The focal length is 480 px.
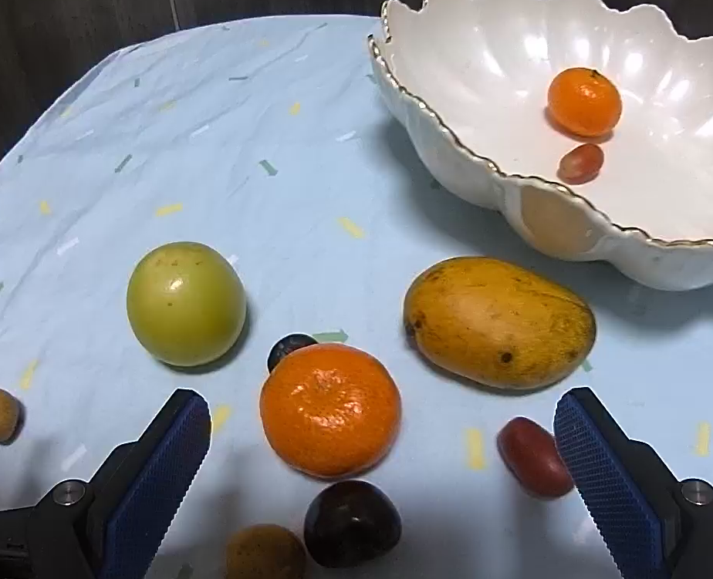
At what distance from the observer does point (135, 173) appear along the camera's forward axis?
262mm

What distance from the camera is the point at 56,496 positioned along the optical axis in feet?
0.226

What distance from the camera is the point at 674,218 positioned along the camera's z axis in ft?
0.710

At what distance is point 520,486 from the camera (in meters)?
0.149

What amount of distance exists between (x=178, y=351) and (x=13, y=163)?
237 millimetres

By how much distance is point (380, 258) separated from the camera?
8.55 inches

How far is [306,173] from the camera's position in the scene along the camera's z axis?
255 millimetres

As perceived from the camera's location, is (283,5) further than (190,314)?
Yes

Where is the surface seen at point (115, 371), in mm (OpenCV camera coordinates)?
(-103, 36, 183)

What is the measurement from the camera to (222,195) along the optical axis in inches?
9.70

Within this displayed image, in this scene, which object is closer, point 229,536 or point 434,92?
point 229,536

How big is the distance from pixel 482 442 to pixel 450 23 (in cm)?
26.5

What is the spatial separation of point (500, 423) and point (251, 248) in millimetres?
136

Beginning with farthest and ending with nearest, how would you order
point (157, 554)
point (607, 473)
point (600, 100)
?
1. point (600, 100)
2. point (157, 554)
3. point (607, 473)

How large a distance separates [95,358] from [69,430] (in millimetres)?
35

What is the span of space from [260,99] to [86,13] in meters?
0.280

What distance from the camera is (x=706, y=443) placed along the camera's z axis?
0.147m

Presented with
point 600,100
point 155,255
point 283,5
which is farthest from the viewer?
point 283,5

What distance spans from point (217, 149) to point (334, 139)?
0.071 meters

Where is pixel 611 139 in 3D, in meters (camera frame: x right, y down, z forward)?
(0.162, -0.094, 0.261)

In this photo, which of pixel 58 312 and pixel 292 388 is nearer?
pixel 292 388

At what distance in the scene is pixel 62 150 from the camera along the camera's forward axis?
0.918ft

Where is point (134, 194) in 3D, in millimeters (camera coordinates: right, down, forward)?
(-128, -53, 249)
